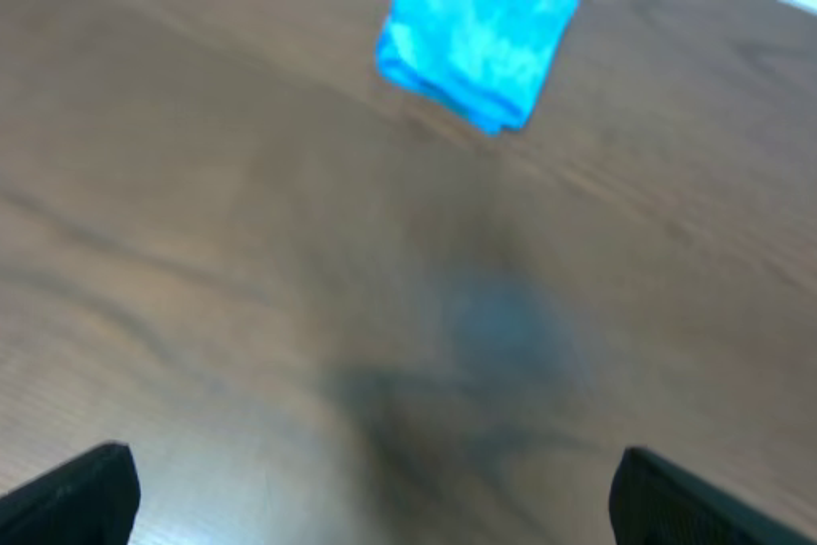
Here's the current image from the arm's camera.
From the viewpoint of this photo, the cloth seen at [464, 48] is 39.9 cm away.
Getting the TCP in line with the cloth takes 7.3 cm right and 6.3 cm up.
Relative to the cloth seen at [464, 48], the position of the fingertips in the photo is lower.
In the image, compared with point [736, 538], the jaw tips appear higher.
